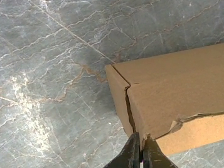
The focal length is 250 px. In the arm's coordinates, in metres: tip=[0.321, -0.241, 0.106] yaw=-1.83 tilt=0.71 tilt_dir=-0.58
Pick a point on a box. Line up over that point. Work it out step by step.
Box: pixel (223, 89)
Going straight down, the gripper lands at: (116, 110)
Offset right in the image ≈ 0.052 m
Offset up in the image ≈ 0.030 m
Image right, in the arm's axes = (cos(yaw), sin(yaw)) = (cos(-1.83), sin(-1.83)) = (-0.256, -0.967)
Image up, in the arm's axes = (-sin(yaw), cos(yaw)) = (0.967, -0.256)
Move = offset right × image right + offset up × image up = 0.052 × (-0.256, -0.967) + 0.030 × (0.967, -0.256) = (0.016, -0.058) m
New position = tip + move = (0.321, -0.241) + (0.016, -0.058) = (0.337, -0.299) m
Distance to move = √(0.016² + (-0.058)²) = 0.060 m
Lined up before moving (within 0.02 m)? 0.060 ≥ 0.02, so no
